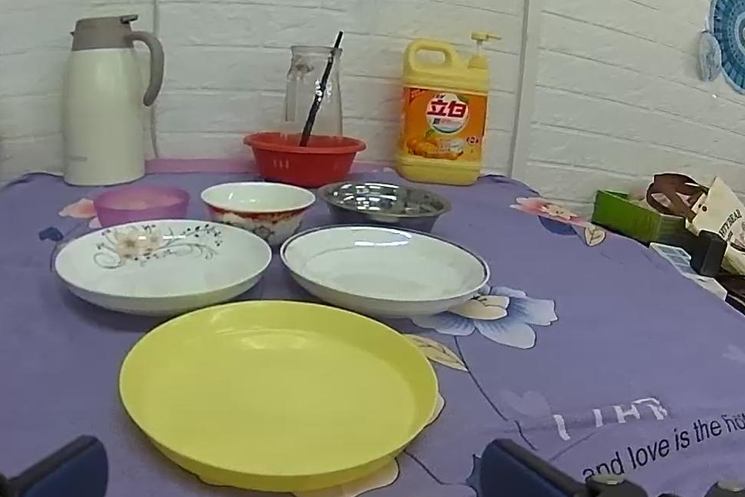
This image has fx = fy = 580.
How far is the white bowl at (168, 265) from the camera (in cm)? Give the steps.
Actual size ≈ 16.5 cm
Edge pixels: (55, 267), (266, 267)
Size in the image = 266 - 55 = 211 px
Depth = focal length * actual size / size in the image = 580 * 16.5 / 211 = 45.4 cm
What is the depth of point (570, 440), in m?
0.283
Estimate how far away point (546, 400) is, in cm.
32.9
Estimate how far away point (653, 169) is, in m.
1.050
